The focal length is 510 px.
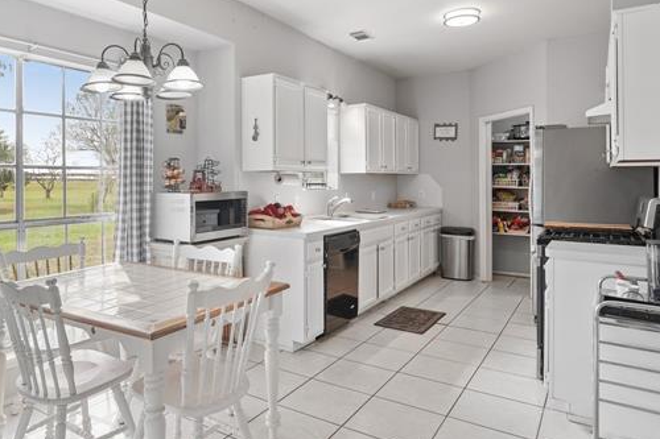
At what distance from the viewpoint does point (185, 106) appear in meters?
4.15

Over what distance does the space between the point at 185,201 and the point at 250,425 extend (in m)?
1.58

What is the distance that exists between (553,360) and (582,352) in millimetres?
159

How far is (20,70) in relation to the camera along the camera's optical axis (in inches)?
115

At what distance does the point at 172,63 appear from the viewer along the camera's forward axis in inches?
149

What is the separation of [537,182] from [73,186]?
145 inches

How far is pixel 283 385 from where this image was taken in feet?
11.2

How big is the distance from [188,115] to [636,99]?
3064 millimetres

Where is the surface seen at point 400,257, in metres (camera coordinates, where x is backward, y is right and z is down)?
(-5.71, 0.68, 0.37)

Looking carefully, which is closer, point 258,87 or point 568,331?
point 568,331

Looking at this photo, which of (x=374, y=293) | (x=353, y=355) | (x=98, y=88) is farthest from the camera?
(x=374, y=293)

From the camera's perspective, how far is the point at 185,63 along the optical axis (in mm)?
2449

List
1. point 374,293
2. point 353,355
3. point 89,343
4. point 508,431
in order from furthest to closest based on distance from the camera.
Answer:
point 374,293, point 353,355, point 508,431, point 89,343

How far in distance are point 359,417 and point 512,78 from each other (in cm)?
466

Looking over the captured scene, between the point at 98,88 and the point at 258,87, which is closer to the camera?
the point at 98,88

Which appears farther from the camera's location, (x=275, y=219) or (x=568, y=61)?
(x=568, y=61)

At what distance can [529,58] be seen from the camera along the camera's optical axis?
5986 millimetres

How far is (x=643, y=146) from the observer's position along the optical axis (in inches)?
106

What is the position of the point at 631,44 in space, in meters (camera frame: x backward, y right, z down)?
(-2.67, 1.42, -0.87)

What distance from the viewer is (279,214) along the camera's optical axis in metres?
4.40

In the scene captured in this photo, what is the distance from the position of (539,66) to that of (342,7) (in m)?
2.57

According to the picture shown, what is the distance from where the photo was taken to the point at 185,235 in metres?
3.65

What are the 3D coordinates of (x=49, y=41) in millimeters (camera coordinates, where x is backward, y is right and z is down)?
(-3007, -1843, -1167)
